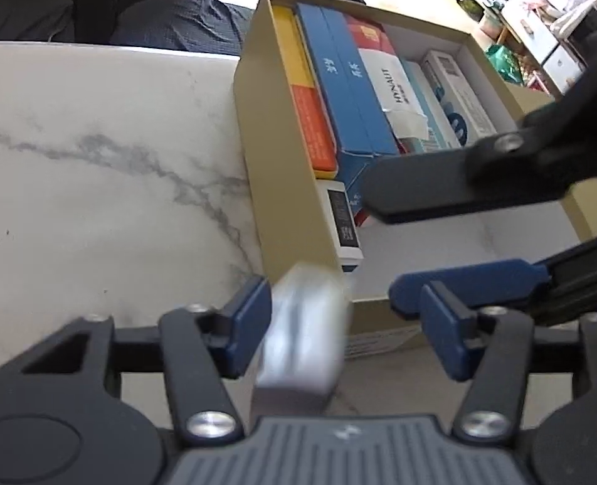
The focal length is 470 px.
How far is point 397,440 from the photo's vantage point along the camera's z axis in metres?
0.061

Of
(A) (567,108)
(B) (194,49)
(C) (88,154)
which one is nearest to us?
(A) (567,108)

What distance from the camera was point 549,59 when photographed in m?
2.023

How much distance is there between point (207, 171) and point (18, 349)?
8.17 inches

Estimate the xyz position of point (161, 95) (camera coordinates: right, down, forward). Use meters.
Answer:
(-0.128, -0.131, 0.402)

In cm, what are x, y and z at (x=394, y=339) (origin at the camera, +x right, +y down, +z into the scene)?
(6.3, 6.5, 30.4)

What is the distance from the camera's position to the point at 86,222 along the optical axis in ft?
1.045

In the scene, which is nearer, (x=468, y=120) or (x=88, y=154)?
(x=88, y=154)

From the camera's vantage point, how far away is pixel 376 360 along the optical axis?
34.5cm

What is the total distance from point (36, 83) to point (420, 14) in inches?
98.50

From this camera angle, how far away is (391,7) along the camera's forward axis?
227.5 centimetres

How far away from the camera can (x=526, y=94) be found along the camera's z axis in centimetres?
56.9

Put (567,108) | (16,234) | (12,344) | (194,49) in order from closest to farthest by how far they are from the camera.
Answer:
(567,108), (12,344), (16,234), (194,49)

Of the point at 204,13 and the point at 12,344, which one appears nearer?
the point at 12,344

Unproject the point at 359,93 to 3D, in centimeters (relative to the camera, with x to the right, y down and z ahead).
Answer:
(4.4, -10.9, 32.9)

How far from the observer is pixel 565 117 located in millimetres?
83

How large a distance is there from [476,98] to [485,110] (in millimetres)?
16

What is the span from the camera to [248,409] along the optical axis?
294 millimetres

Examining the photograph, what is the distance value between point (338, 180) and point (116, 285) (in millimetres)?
169

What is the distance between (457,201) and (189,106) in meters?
0.355

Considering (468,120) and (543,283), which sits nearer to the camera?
(543,283)

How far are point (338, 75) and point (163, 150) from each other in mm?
157

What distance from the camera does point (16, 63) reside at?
0.358 meters
